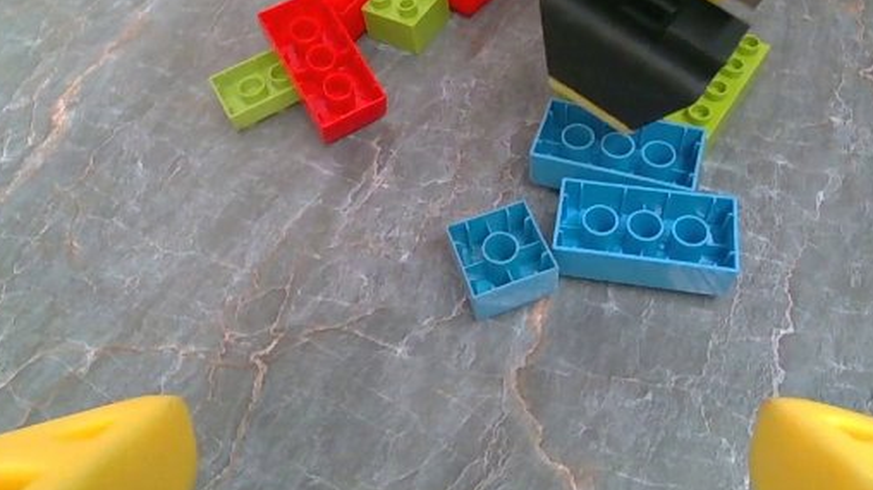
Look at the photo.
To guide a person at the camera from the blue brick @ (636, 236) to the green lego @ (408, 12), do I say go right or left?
left
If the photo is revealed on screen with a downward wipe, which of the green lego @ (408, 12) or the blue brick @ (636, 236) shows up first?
the green lego
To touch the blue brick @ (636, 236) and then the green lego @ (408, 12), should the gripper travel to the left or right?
left
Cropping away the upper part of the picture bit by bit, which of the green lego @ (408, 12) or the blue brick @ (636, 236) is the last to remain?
the blue brick
